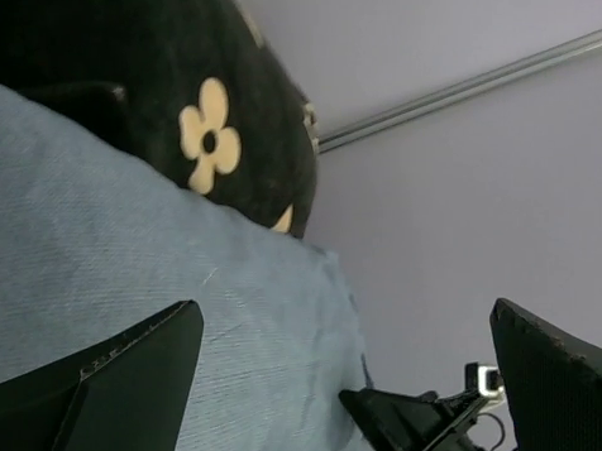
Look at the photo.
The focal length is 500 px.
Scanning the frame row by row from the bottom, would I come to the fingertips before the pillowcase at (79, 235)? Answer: Yes
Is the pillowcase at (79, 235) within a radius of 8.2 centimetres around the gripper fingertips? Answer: No
